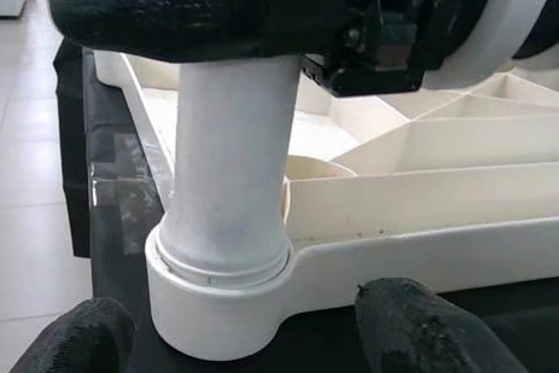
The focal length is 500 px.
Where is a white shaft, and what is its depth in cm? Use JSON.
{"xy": [222, 231], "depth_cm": 16.7}
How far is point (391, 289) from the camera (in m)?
0.090
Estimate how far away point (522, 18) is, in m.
0.110
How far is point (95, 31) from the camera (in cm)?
9.0
